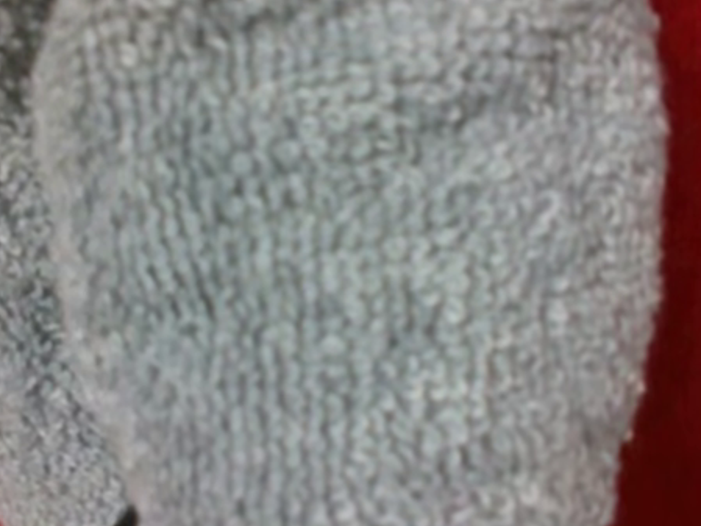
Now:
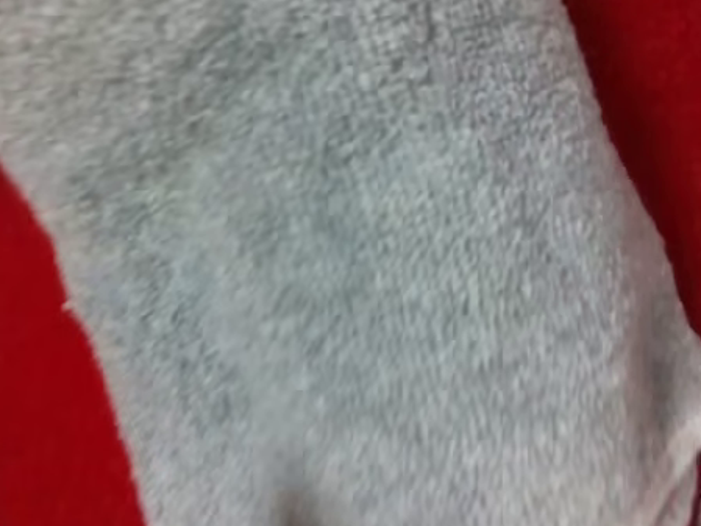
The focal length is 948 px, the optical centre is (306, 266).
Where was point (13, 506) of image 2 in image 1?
out of view
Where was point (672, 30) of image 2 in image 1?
out of view
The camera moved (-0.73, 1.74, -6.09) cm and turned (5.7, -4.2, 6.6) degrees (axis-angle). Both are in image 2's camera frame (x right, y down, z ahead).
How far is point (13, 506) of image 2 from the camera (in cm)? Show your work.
Match in image 1: out of view, so can't triangulate
Depth by eye ~ 24.1 cm
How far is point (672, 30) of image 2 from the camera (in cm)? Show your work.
Match in image 1: out of view, so can't triangulate
Depth by eye ~ 22.8 cm
